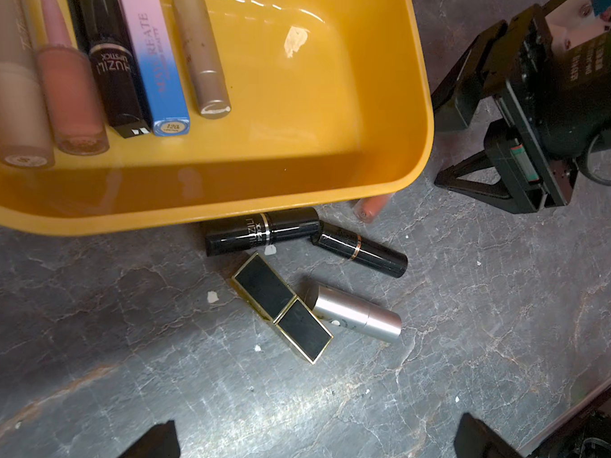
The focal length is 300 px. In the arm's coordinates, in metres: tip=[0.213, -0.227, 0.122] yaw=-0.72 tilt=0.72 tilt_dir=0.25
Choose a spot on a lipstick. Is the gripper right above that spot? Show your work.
Lipstick: at (345, 243)
Spot straight below the gripper: (238, 366)
Offset right in the image ≈ 0.069 m
Offset up in the image ≈ 0.078 m
Image right, in the arm's axes = (cos(yaw), sin(yaw)) = (cos(-0.72), sin(-0.72)) = (0.752, -0.659)
Image up, in the arm's axes = (-sin(yaw), cos(yaw)) = (0.659, 0.752)
Move = offset right · image right + offset up · image up = 0.069 · (0.752, -0.659) + 0.078 · (0.659, 0.752) = (0.103, 0.013) m
Target = tip + move = (0.213, -0.227) + (0.103, 0.013) = (0.316, -0.214) m
Distance to move = √(0.103² + 0.013²) = 0.104 m
Lined up (within 0.02 m)? 0.104 ≥ 0.02, so no
